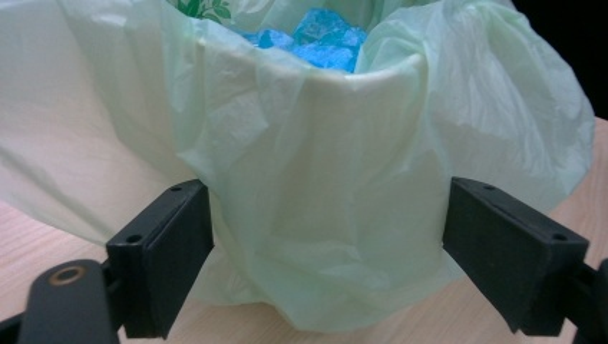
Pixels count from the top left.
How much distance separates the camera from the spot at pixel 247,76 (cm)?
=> 7.9 centimetres
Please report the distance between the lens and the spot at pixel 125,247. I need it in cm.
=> 6.1 centimetres
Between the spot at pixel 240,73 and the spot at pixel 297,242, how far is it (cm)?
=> 5.2 centimetres
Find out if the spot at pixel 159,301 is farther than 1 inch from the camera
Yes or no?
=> yes
